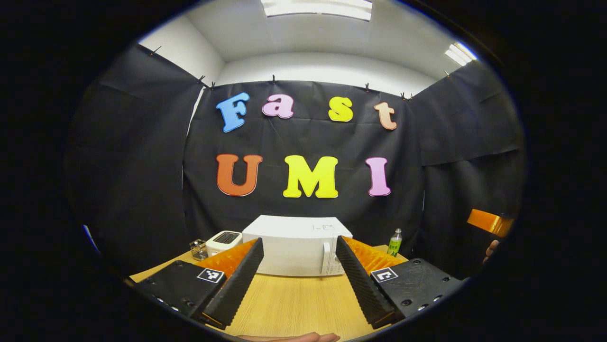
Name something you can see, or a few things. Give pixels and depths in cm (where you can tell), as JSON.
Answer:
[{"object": "white toaster", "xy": [224, 241], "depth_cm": 52.6}, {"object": "white microwave oven", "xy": [296, 245], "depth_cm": 50.0}, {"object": "green bottle", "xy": [395, 242], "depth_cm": 58.3}, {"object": "small wire rack", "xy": [197, 249]}, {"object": "wooden table", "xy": [293, 304]}]

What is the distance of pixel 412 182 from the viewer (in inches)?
38.35

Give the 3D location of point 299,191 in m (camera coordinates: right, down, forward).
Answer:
(-0.015, 0.138, 0.970)

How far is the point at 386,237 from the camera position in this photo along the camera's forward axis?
3.067 feet

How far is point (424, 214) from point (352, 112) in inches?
44.31

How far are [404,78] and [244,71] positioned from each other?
2.259 meters

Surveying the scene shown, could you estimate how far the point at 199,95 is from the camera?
3.060 feet

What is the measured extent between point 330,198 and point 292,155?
1.354 ft

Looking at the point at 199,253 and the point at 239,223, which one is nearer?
the point at 199,253

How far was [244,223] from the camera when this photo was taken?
35.16 inches

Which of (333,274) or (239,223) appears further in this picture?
(239,223)

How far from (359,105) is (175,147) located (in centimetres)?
145.8

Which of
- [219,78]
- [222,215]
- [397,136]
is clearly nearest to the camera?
[222,215]

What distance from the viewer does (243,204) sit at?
914 millimetres

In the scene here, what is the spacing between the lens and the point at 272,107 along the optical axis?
1026 millimetres

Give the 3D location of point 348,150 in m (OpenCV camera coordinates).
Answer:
(0.325, -0.179, 1.024)

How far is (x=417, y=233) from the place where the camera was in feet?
3.063

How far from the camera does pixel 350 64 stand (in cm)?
137.7
